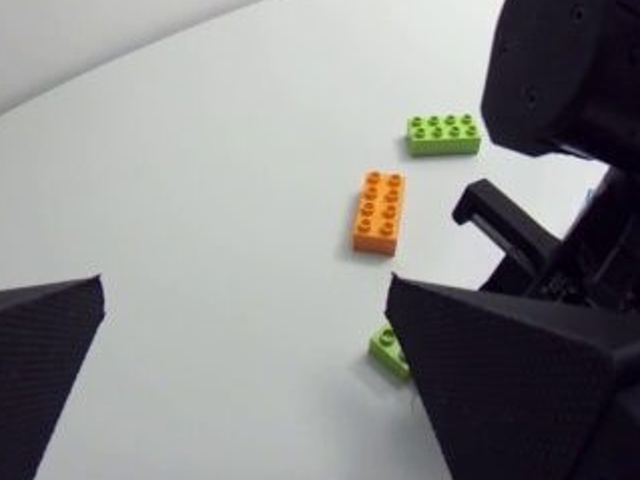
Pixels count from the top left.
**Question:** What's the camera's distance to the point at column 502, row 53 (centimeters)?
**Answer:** 13.6 cm

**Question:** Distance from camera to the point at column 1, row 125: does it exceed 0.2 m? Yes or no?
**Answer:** Yes

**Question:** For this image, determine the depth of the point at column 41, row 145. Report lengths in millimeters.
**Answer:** 435 mm

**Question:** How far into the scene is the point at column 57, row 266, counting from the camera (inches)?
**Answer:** 13.0 in

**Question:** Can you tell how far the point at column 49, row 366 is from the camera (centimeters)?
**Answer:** 7.5 cm

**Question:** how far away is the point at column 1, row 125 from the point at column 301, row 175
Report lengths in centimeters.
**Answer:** 41.2 cm

